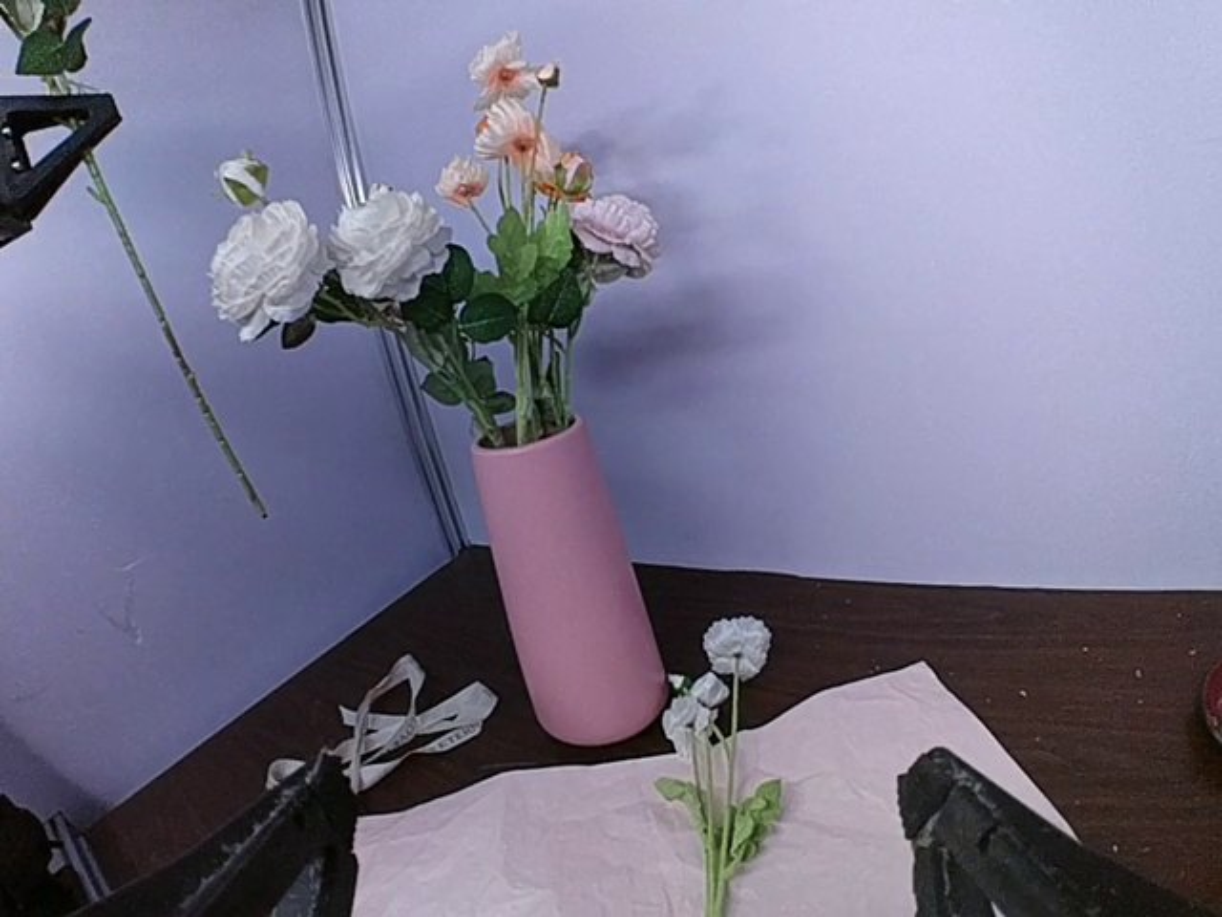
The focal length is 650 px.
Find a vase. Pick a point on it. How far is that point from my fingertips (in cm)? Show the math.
Where the fingertips would meet: pixel (630, 801), depth: about 9.2 cm
Vase: pixel (569, 593), depth: about 46.9 cm
Forward = object depth - fingertip depth = 46.9 - 9.2 = 37.7 cm
Right of the fingertips: about -3.8 cm
Down from the fingertips: about 4.7 cm
Distance = sqrt(forward^2 + right^2 + down^2) = sqrt(37.7^2 + (-3.8)^2 + 4.7^2) = 38.2 cm
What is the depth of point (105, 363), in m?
0.57
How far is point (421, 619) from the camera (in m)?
0.79
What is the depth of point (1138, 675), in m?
0.41
